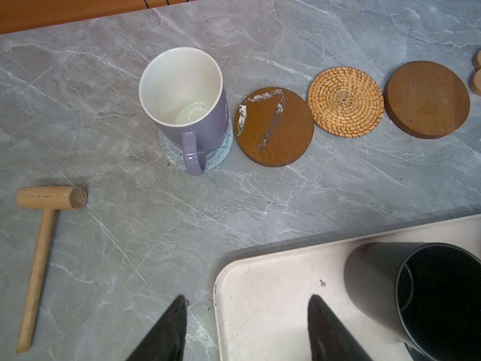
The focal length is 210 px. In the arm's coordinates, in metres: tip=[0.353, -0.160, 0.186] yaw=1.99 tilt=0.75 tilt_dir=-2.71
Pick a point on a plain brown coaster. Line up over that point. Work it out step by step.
Plain brown coaster: pixel (273, 119)
Where the gripper would land: (251, 273)
Offset right in the image ≈ 0.032 m
Offset up in the image ≈ 0.186 m
Image right, in the arm's axes = (cos(yaw), sin(yaw)) = (cos(1.99), sin(1.99)) = (-0.407, 0.913)
Image up, in the arm's axes = (-sin(yaw), cos(yaw)) = (-0.913, -0.407)
Move = offset right * image right + offset up * image up = 0.032 * (-0.407, 0.913) + 0.186 * (-0.913, -0.407) = (-0.183, -0.046) m
New position = tip + move = (0.353, -0.160) + (-0.183, -0.046) = (0.170, -0.206) m
Distance to move = sqrt((-0.183)^2 + (-0.046)^2) = 0.189 m
Lined up already (within 0.02 m)? 0.189 >= 0.02, so no
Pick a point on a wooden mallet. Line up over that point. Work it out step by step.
Wooden mallet: pixel (51, 199)
Where the gripper would land: (251, 273)
Offset right in the image ≈ -0.245 m
Offset up in the image ≈ 0.083 m
Image right, in the arm's axes = (cos(yaw), sin(yaw)) = (cos(1.99), sin(1.99)) = (-0.407, 0.913)
Image up, in the arm's axes = (-sin(yaw), cos(yaw)) = (-0.913, -0.407)
Move = offset right * image right + offset up * image up = -0.245 * (-0.407, 0.913) + 0.083 * (-0.913, -0.407) = (0.024, -0.257) m
New position = tip + move = (0.353, -0.160) + (0.024, -0.257) = (0.377, -0.417) m
Distance to move = sqrt(0.024^2 + (-0.257)^2) = 0.258 m
Lined up already (within 0.02 m)? 0.258 >= 0.02, so no
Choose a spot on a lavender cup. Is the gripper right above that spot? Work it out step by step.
Lavender cup: pixel (182, 94)
Where the gripper would land: (251, 273)
Offset right in the image ≈ -0.087 m
Offset up in the image ≈ 0.208 m
Image right, in the arm's axes = (cos(yaw), sin(yaw)) = (cos(1.99), sin(1.99)) = (-0.407, 0.913)
Image up, in the arm's axes = (-sin(yaw), cos(yaw)) = (-0.913, -0.407)
Move = offset right * image right + offset up * image up = -0.087 * (-0.407, 0.913) + 0.208 * (-0.913, -0.407) = (-0.154, -0.164) m
New position = tip + move = (0.353, -0.160) + (-0.154, -0.164) = (0.199, -0.324) m
Distance to move = sqrt((-0.154)^2 + (-0.164)^2) = 0.225 m
Lined up (within 0.02 m)? 0.225 >= 0.02, so no
